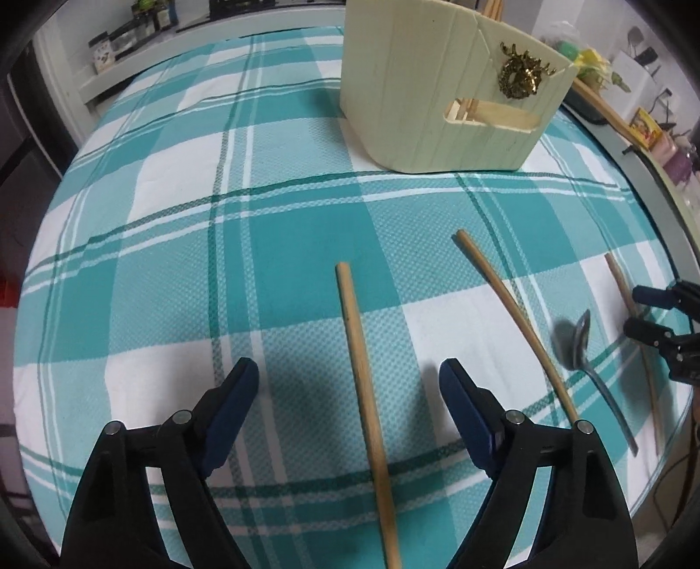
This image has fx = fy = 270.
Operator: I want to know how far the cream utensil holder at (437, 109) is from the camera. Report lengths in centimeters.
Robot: 12.4 centimeters
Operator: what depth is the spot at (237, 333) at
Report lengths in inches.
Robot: 4.8 inches
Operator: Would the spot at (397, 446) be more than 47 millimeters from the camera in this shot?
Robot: Yes
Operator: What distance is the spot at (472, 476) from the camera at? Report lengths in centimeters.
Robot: 9.9 centimeters
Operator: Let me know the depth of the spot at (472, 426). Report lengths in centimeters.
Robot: 7.6 centimeters
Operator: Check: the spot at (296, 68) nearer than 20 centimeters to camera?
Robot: No
